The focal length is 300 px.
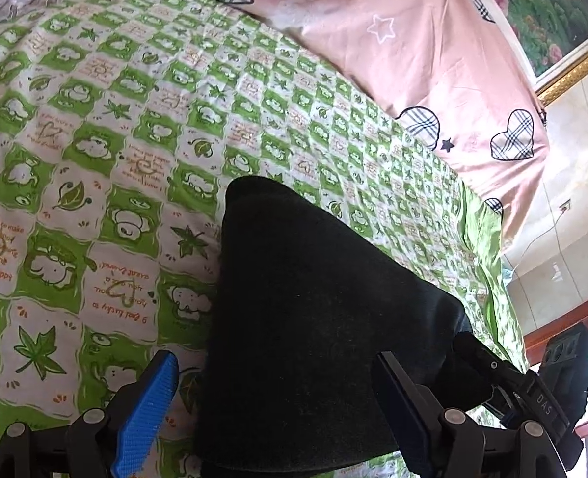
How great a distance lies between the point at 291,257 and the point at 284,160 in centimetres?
19.4

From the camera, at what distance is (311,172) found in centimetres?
34.0

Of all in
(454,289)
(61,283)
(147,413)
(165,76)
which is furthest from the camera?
(454,289)

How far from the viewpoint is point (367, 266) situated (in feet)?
0.599

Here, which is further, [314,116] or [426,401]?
[314,116]

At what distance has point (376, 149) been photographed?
20.47 inches

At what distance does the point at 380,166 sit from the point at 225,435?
500 mm

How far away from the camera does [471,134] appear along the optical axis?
2.208ft

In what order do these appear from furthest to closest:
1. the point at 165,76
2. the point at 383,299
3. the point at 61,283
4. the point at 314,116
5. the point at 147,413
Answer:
1. the point at 314,116
2. the point at 165,76
3. the point at 383,299
4. the point at 61,283
5. the point at 147,413

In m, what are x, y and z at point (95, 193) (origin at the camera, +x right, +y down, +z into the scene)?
(-0.121, -0.031, 0.156)

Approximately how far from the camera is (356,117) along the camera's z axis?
50.2 centimetres

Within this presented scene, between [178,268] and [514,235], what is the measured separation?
1.109 meters

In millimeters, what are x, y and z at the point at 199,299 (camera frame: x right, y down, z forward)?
(-56, 35, 169)

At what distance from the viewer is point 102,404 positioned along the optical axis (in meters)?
0.101

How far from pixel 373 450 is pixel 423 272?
335 mm

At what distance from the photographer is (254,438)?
0.102 meters

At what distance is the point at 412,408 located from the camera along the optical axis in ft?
0.245

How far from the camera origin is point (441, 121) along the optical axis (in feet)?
2.065

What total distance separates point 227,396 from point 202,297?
0.074m

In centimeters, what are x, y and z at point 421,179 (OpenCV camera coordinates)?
(27.9, -13.4, 61.4)

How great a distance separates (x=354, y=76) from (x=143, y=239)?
518 mm

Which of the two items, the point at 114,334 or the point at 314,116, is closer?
the point at 114,334

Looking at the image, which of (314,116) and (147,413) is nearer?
(147,413)
